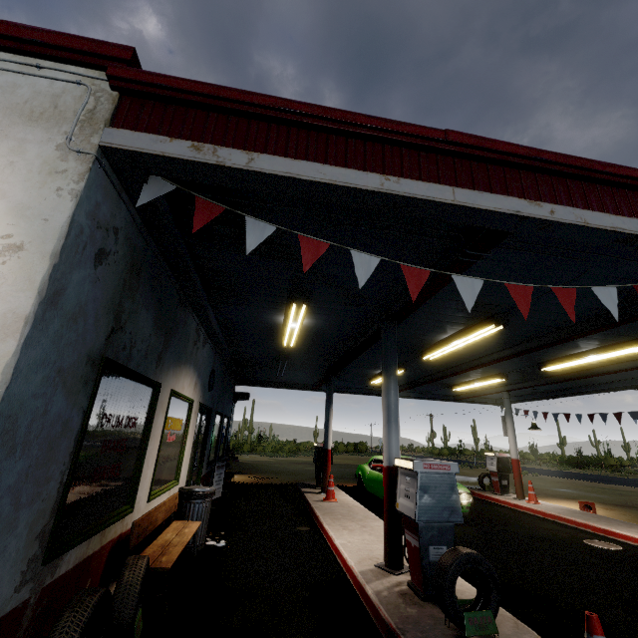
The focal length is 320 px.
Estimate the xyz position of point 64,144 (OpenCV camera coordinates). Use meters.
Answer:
(-1.95, -1.34, 2.44)

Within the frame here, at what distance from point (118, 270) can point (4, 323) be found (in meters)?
1.16

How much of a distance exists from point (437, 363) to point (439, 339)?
2596mm

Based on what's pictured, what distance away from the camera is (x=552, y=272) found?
4.49 m

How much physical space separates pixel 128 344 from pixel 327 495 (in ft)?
26.6

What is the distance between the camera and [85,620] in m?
2.33

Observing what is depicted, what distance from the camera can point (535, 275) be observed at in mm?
4594

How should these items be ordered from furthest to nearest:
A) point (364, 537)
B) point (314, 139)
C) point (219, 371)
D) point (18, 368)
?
point (219, 371) → point (364, 537) → point (314, 139) → point (18, 368)

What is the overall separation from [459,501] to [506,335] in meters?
4.33

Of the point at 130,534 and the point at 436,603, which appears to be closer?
the point at 436,603

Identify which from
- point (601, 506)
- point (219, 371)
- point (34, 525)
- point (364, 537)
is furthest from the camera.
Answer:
point (601, 506)

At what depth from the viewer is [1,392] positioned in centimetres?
184

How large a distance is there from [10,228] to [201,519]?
542 centimetres

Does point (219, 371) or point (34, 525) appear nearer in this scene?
point (34, 525)

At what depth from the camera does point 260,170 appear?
2.66 metres

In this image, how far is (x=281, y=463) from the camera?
26578 mm

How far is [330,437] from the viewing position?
36.3ft

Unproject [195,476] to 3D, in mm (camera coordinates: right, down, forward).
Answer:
(-3205, 4087, 8305)

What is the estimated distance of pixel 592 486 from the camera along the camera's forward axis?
17172mm

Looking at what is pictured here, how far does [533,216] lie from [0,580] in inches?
192

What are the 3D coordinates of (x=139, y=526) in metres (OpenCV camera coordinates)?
(-2.16, 2.49, 3.83)

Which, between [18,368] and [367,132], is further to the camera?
[367,132]

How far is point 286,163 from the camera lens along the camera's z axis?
2.73m
